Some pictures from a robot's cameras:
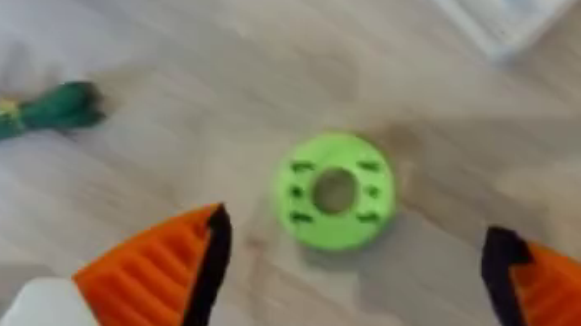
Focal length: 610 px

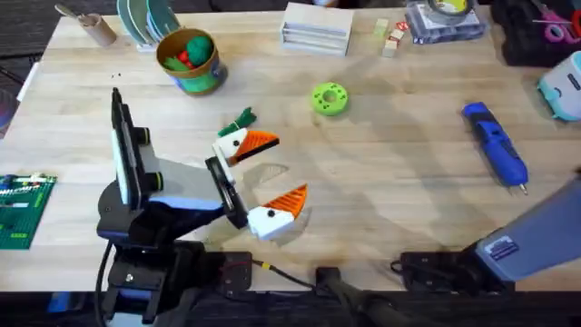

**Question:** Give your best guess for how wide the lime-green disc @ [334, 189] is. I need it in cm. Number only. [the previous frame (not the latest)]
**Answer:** 8.7

